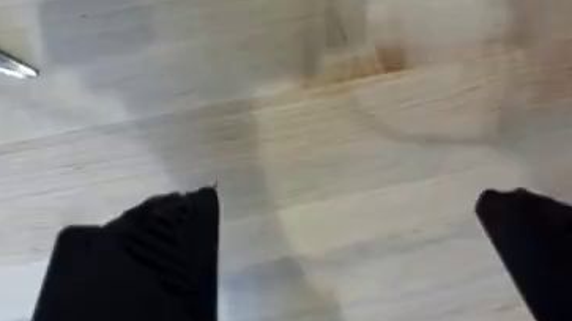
Prompt: Which one is more distant from the lens: the spot at pixel 538,172 or the spot at pixel 202,82?
Response: spot at pixel 538,172

